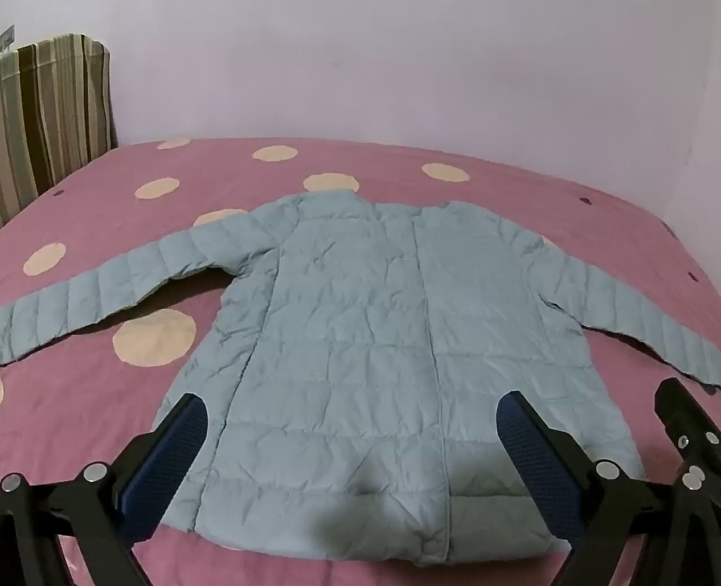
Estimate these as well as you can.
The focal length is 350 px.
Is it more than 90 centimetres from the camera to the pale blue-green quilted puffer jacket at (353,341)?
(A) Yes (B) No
B
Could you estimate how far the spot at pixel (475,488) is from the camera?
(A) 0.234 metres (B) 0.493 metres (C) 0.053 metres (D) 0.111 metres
A
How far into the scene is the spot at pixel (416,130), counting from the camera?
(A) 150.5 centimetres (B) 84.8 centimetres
B
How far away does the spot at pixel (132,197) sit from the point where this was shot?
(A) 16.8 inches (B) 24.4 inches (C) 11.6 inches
B
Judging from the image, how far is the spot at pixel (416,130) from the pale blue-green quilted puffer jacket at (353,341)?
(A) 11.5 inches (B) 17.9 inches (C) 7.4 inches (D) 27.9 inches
D
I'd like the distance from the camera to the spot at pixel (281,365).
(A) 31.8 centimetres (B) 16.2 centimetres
A
